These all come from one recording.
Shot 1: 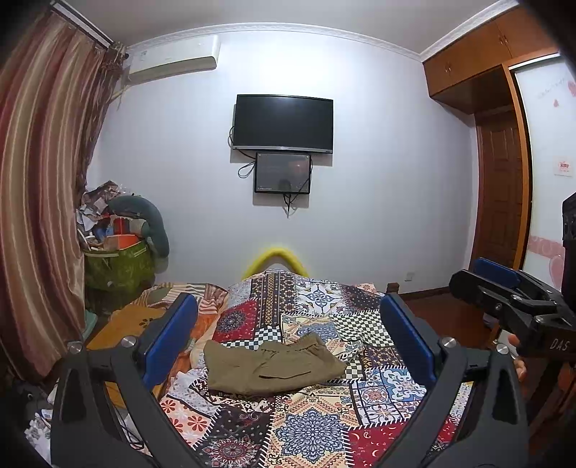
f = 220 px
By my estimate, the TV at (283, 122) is 1.46 m from the camera.
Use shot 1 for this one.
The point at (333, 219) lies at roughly 1.70 m from the camera.
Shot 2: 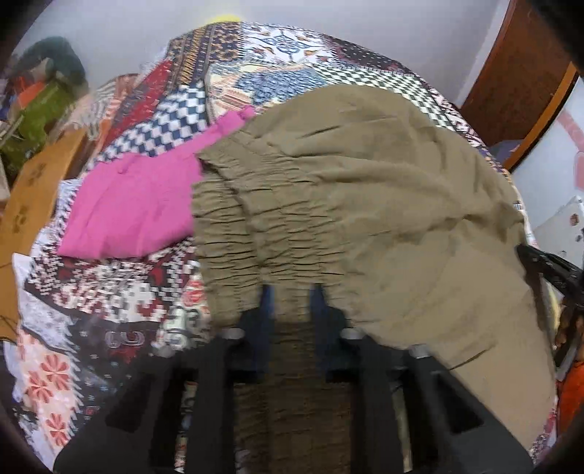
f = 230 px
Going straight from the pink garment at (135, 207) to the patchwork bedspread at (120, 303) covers 0.09 m.
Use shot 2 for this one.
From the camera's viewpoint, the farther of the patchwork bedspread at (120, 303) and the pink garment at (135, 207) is the pink garment.
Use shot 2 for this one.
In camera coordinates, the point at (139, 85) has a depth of 0.30 m.
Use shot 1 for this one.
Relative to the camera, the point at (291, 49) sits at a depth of 1.40 m.
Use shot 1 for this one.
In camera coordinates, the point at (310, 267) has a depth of 1.76 m.
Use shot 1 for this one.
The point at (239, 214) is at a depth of 1.63 m.
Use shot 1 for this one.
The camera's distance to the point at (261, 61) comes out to 1.41 m.
